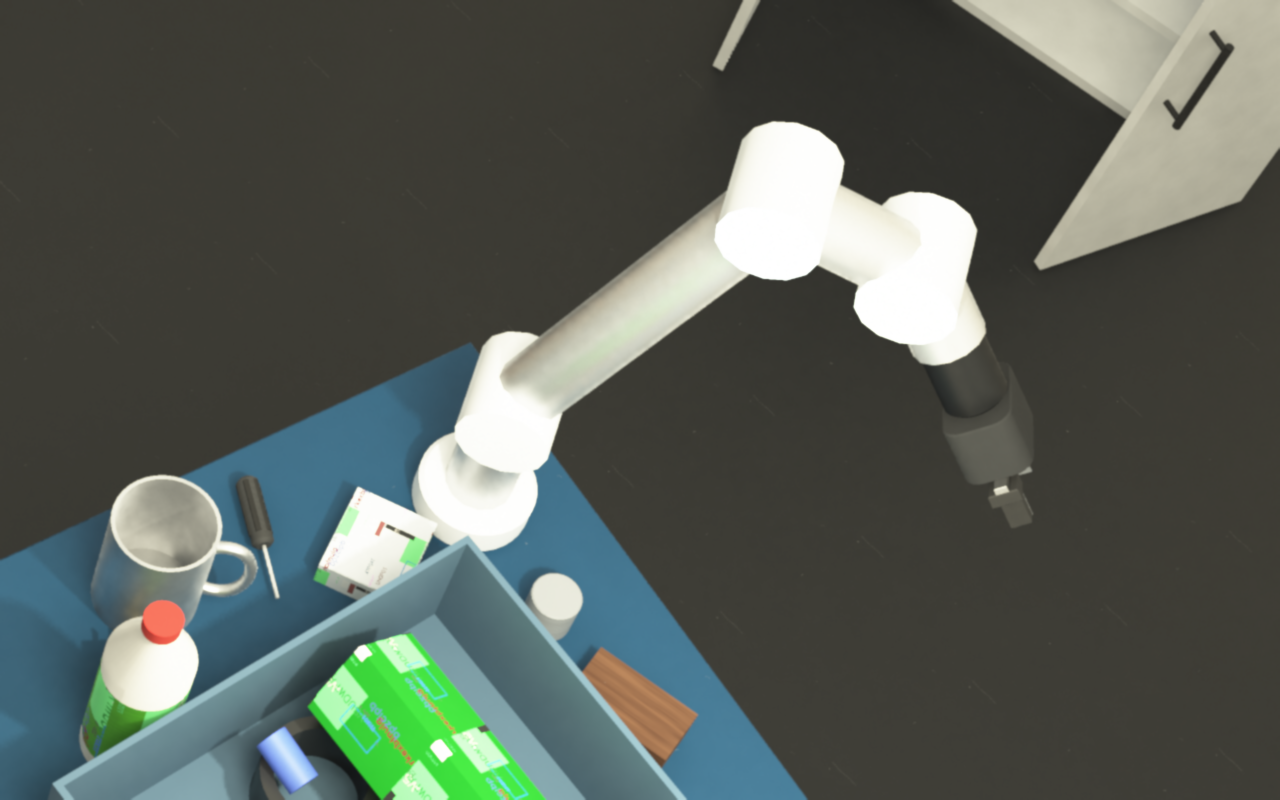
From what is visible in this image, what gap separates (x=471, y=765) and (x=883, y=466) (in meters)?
1.464

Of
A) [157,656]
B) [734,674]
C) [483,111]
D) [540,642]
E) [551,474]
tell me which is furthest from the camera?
[483,111]

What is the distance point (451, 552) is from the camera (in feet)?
8.575

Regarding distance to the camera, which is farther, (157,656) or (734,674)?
(734,674)

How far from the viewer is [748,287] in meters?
3.978

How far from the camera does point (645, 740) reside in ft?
8.732

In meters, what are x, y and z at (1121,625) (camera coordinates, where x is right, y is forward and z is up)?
(0.561, 3.863, -0.263)

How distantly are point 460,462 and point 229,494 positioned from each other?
0.193 meters

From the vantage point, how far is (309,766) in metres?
2.536

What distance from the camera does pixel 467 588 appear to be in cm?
265.5

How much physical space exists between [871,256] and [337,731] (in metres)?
0.551

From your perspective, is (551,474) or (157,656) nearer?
(157,656)

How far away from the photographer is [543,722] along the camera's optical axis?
8.723 feet

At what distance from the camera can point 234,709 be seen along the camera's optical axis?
255.2 cm

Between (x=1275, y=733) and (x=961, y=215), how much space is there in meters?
1.548

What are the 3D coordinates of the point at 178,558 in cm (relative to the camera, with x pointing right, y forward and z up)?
(-37.2, 267.2, -12.8)

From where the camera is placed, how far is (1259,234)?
4252 mm
